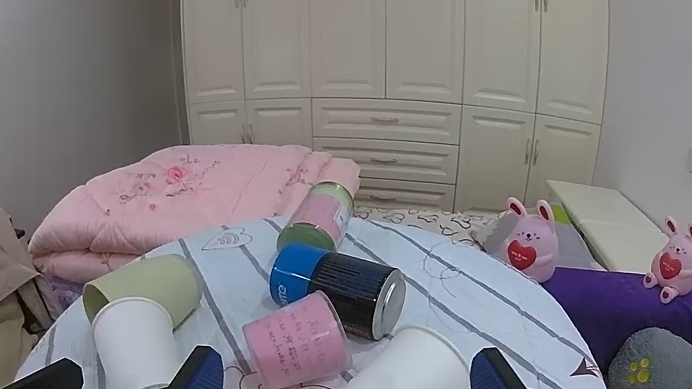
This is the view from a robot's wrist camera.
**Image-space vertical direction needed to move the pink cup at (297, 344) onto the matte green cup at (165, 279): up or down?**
Up.

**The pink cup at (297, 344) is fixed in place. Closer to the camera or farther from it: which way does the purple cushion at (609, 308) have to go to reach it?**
Closer.

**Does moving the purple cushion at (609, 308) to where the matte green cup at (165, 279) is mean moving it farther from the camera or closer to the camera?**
Closer.

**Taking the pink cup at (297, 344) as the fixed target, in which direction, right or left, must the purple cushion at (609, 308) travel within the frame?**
Left.

